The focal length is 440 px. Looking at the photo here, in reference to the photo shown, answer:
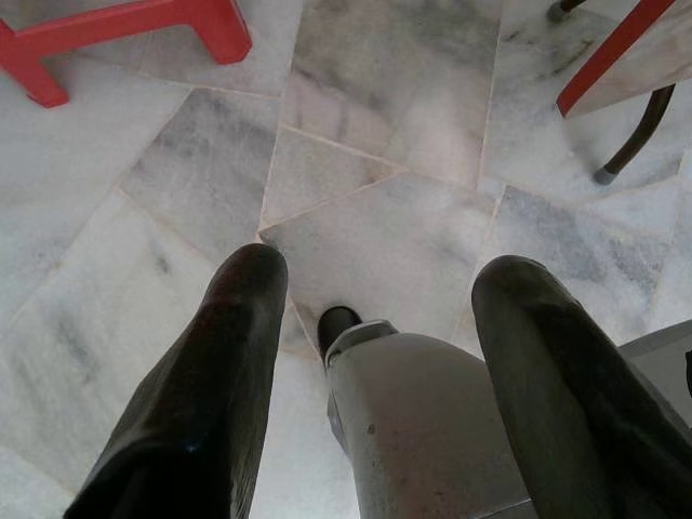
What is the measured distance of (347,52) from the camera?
688 millimetres

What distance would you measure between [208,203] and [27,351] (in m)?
0.33

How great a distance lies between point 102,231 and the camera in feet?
2.14

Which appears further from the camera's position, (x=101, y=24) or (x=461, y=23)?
(x=461, y=23)

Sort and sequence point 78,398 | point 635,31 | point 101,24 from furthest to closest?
point 78,398 > point 101,24 > point 635,31

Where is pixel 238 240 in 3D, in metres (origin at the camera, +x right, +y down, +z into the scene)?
(-0.162, -0.028, 0.652)

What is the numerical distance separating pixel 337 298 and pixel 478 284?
21.62 inches

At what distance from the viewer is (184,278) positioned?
0.65 m

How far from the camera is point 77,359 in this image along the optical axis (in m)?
0.63

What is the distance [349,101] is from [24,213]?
1.691 feet

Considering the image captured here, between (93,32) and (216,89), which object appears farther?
(216,89)

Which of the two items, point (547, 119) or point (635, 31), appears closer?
point (635, 31)

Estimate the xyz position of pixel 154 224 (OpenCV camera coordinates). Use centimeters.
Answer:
(-28.8, -5.3, 65.4)

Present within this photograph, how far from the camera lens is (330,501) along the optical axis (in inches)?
24.38

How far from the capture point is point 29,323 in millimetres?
638

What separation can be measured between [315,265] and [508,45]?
465 mm

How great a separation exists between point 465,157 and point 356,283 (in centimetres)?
25.7

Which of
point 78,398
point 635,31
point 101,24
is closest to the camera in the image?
point 635,31

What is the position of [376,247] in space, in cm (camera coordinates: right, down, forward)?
(4.3, -1.9, 65.8)

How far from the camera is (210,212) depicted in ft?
2.15

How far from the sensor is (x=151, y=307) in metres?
0.64

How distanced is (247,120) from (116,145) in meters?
0.20

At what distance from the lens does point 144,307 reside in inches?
25.27
